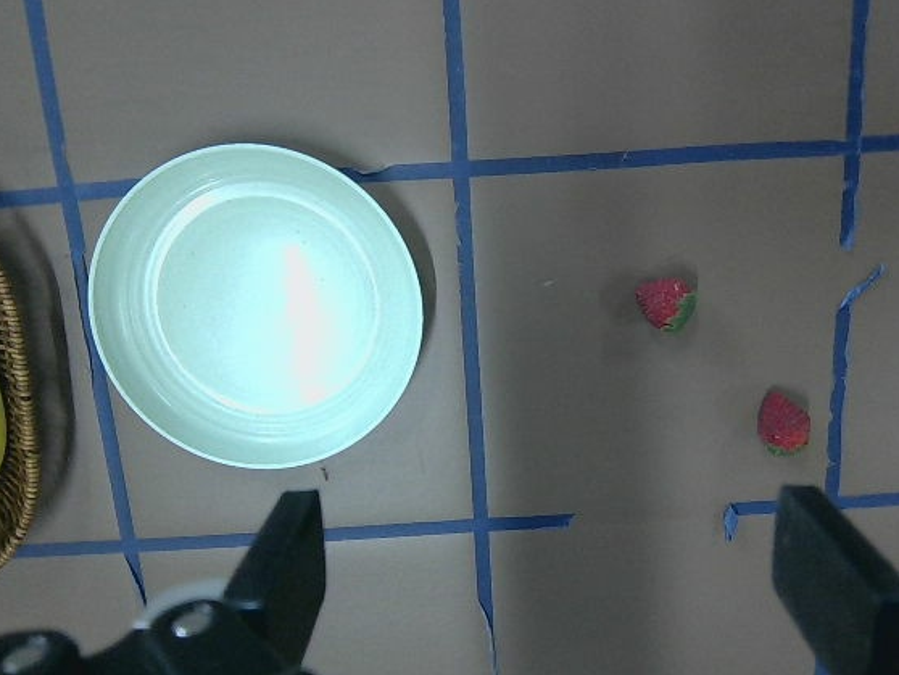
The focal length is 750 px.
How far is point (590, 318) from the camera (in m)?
0.48
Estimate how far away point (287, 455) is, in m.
0.48
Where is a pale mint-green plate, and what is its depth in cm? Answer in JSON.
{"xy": [256, 303], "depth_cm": 46.7}
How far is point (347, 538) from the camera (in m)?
0.51
